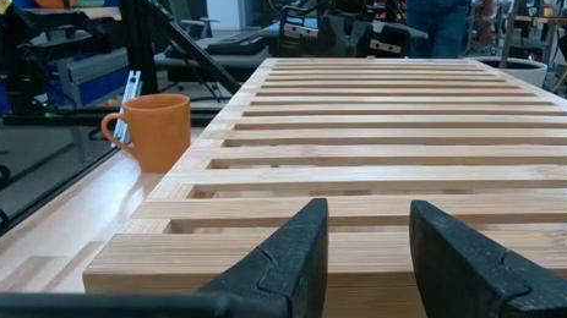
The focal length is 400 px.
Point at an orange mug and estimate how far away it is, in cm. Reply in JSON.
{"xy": [154, 115], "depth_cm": 56.4}
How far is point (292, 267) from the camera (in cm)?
7.1
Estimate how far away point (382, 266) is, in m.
0.112
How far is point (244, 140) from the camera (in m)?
0.208
